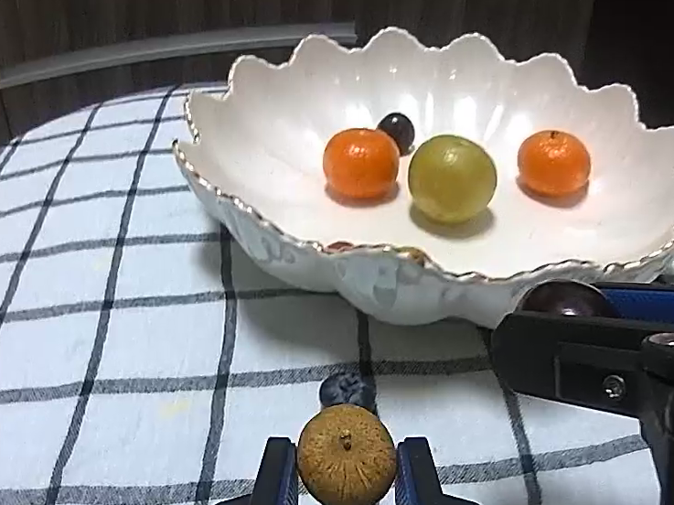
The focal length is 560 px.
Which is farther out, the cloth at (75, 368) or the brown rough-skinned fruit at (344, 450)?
the cloth
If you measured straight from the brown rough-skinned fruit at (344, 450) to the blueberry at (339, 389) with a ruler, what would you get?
10.4 cm
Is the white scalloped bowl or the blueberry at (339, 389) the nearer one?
the blueberry
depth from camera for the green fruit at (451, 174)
27.6 cm
